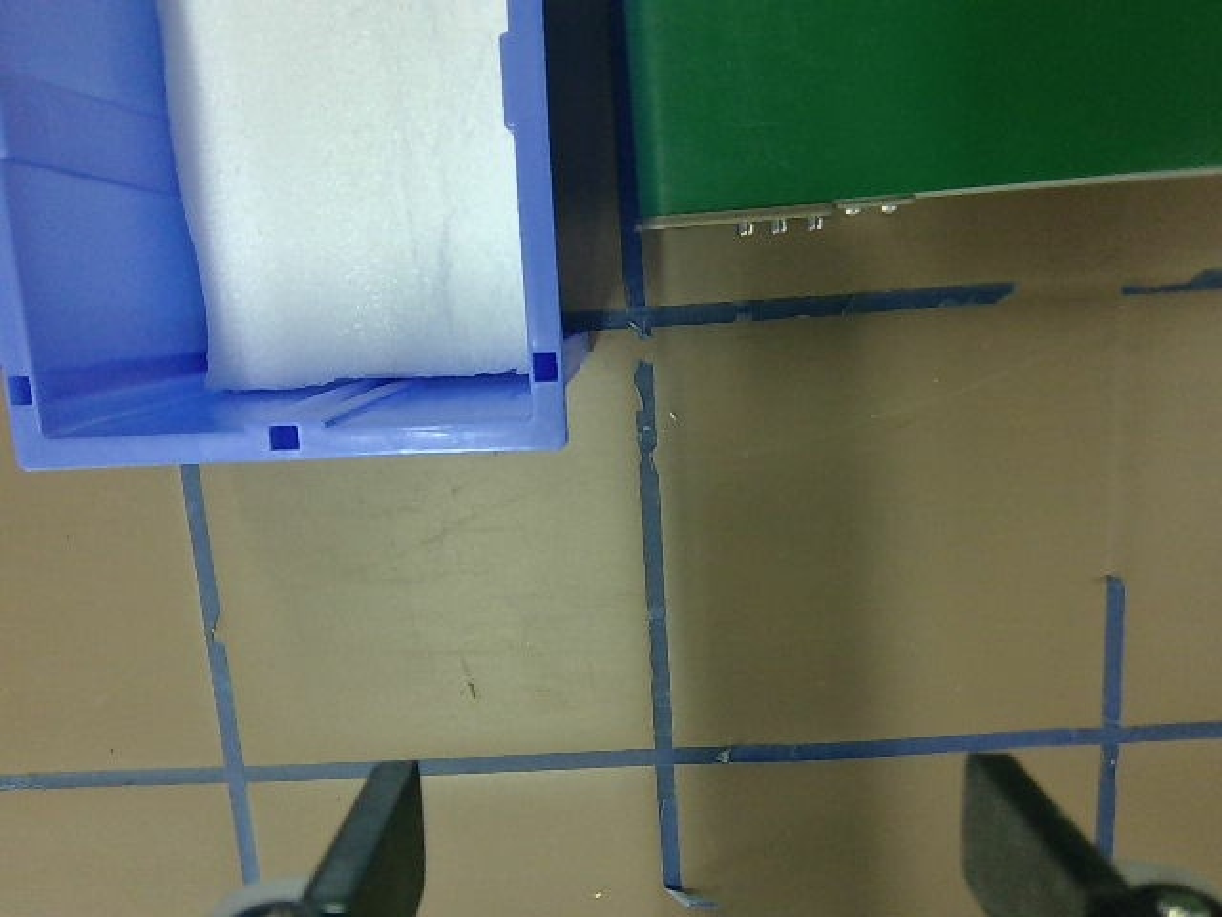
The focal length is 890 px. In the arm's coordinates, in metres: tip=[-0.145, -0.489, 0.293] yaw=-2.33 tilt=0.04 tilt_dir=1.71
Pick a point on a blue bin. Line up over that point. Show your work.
Blue bin: at (104, 333)
Where the gripper would land: (658, 489)
Gap right in the picture ≈ -0.223 m
Gap up in the picture ≈ 0.085 m
Picture right, in the arm's axes = (cos(yaw), sin(yaw)) = (cos(-2.33), sin(-2.33)) = (-0.688, -0.725)
Picture up, in the arm's axes = (-sin(yaw), cos(yaw)) = (0.725, -0.688)
Move = gap right · picture right + gap up · picture up = -0.223 · (-0.688, -0.725) + 0.085 · (0.725, -0.688) = (0.215, 0.103) m
New position = tip + move = (-0.145, -0.489) + (0.215, 0.103) = (0.070, -0.386) m
Distance to move = √(0.215² + 0.103²) = 0.238 m
Lined up before moving (within 0.02 m)? 0.238 ≥ 0.02, so no
